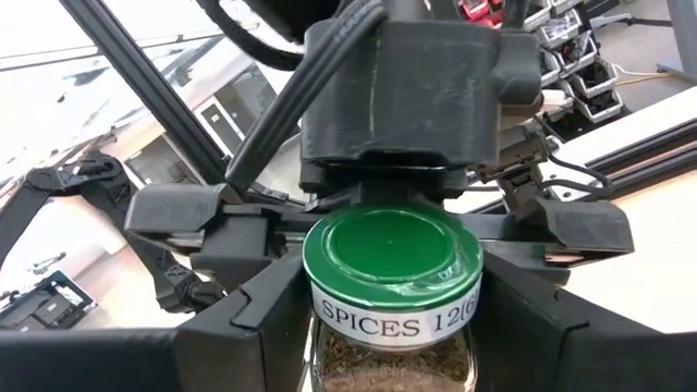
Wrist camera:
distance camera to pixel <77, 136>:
139.8 in.
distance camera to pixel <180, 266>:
25.5 in.
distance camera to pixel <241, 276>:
4.8 in.
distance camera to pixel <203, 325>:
2.3 in.
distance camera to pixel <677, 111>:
19.1 in.
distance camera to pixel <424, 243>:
3.3 in.
